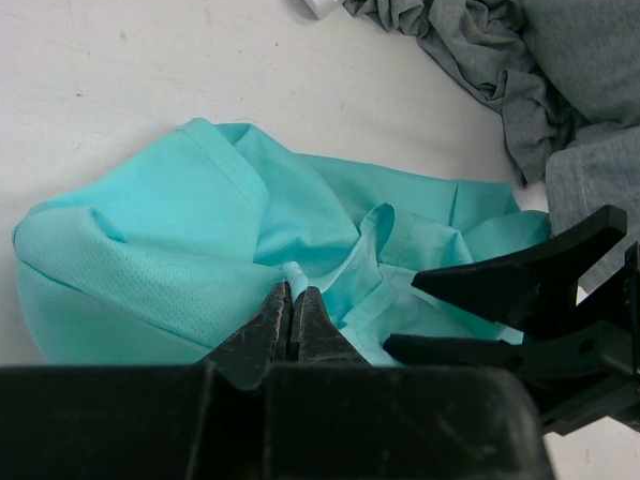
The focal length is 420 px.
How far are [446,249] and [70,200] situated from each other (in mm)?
250

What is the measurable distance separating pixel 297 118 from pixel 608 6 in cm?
28.5

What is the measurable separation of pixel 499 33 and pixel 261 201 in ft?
1.191

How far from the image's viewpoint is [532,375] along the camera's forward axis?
181mm

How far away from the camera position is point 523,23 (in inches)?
17.98

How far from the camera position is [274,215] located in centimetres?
25.5

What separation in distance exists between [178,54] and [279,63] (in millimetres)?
77

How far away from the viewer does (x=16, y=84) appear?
0.750 ft

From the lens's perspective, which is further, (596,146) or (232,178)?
(596,146)

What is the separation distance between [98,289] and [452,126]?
1.176ft

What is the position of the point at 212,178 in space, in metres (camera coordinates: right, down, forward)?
(-0.060, -0.035, 0.236)

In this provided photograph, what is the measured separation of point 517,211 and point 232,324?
32.1 centimetres

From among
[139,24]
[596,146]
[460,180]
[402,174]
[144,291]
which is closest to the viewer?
[144,291]

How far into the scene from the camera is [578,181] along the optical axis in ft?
1.010

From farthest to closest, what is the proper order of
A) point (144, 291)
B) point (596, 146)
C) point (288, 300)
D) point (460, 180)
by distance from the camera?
point (460, 180)
point (596, 146)
point (144, 291)
point (288, 300)

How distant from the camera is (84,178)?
236mm

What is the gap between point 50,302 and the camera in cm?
17.2

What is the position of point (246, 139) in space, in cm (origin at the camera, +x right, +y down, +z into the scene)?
(-4.5, -6.1, 25.6)

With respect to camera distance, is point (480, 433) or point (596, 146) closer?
point (480, 433)

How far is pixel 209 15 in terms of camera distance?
302 millimetres

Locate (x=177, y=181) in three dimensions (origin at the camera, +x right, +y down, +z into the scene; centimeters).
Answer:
(-7.7, -3.2, 22.7)

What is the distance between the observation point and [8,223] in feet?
0.698

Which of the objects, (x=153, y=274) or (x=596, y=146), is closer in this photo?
(x=153, y=274)
